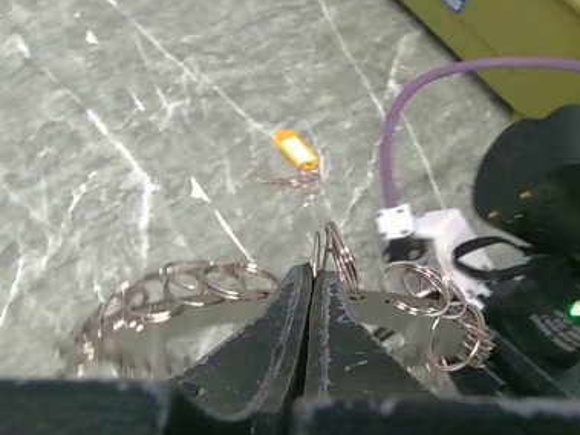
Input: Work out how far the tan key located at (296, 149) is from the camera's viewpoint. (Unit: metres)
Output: Approx. 0.542 metres
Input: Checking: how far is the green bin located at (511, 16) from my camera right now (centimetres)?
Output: Approx. 52.0 centimetres
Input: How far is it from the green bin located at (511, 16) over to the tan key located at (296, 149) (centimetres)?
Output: Approx. 22.8 centimetres
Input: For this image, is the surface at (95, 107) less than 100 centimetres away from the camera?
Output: Yep
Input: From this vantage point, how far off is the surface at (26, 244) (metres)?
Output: Approx. 0.465 metres
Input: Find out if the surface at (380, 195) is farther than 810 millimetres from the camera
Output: Nope
